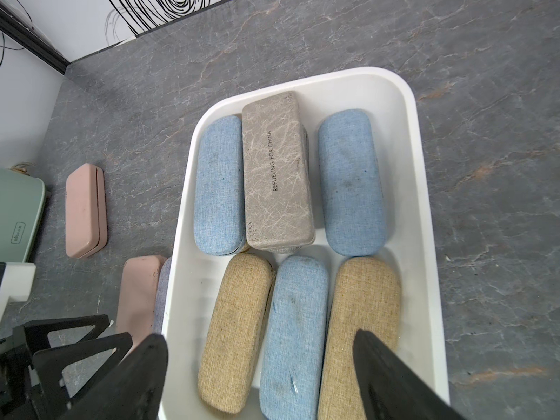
the white tub at x=418, y=219 lateral offset from jaws: Right 12.7 cm.
the white tub at x=418, y=219 offset from the fingertips along pointing direction: 10.5 cm.
distance, fingertips to the packed cases at x=279, y=171: 17.4 cm.
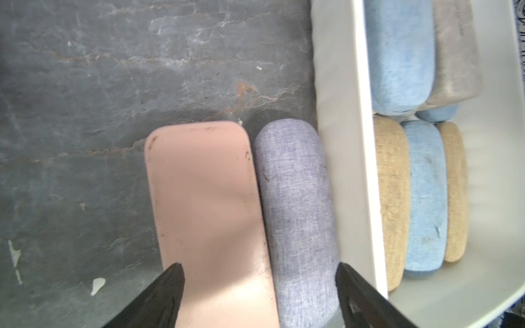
the pink case at x=204, y=198 lateral offset from jaws: Left 3.7 cm.
the pink case at x=204, y=198 offset from the fingertips along pointing direction: 3.6 cm.
